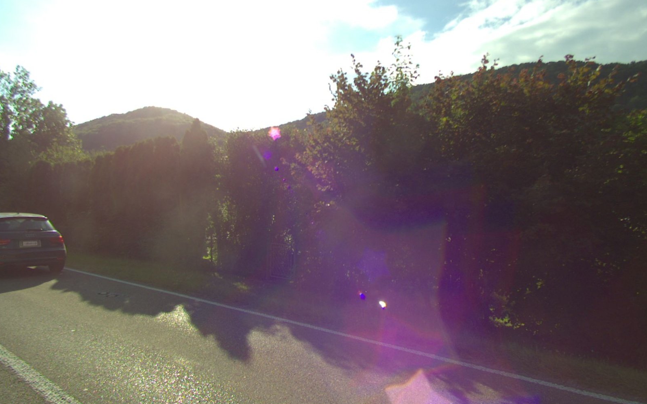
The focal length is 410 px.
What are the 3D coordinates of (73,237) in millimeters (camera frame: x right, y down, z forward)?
(-5275, 723, 8244)

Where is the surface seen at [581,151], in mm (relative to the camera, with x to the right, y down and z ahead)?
(4046, -767, 6664)

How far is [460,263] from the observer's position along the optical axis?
8351 mm

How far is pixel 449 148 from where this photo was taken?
343 inches

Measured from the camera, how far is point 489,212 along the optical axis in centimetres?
762

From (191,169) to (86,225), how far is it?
7.72 meters

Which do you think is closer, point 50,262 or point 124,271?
point 50,262

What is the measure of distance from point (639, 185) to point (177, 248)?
12383 mm

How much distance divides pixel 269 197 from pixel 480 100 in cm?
533

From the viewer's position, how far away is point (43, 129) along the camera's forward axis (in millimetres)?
31280

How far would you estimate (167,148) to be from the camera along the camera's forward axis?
13941 millimetres

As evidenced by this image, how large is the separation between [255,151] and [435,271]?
5.40 m

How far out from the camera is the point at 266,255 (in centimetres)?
1176

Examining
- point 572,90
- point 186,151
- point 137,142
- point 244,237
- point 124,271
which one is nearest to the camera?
point 572,90

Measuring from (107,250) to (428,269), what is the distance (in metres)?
14.7

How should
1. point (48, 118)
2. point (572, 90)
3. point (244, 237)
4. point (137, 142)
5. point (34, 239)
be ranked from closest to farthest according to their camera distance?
point (572, 90) → point (34, 239) → point (244, 237) → point (137, 142) → point (48, 118)

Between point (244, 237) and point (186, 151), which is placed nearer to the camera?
point (244, 237)

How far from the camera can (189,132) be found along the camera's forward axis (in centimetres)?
1331

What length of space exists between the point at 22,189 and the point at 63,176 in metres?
8.46

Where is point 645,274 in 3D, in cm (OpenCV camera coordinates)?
(475, 105, 633)

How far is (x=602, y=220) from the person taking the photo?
21.9 feet

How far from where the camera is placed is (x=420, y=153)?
7699 millimetres

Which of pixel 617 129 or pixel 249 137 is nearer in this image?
pixel 617 129
